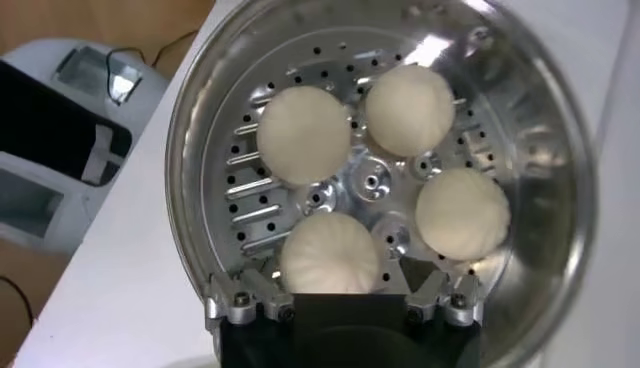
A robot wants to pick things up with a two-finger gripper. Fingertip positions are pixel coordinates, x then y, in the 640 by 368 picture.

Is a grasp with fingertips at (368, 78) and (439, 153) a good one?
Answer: Yes

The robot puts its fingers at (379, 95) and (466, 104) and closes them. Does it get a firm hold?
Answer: No

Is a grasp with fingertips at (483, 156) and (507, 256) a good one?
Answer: No

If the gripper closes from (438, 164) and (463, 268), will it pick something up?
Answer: Yes

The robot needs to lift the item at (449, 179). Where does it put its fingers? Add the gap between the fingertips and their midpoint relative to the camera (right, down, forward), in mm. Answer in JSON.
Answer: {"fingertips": [[443, 163], [464, 268]], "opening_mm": 90, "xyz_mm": [110, 23, 280]}

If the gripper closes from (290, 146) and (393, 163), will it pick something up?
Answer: No

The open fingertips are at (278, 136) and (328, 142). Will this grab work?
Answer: No

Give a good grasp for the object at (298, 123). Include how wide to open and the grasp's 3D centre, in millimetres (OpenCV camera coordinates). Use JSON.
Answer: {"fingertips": [[249, 123], [355, 158]], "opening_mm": 90, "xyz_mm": [-16, -38, 268]}

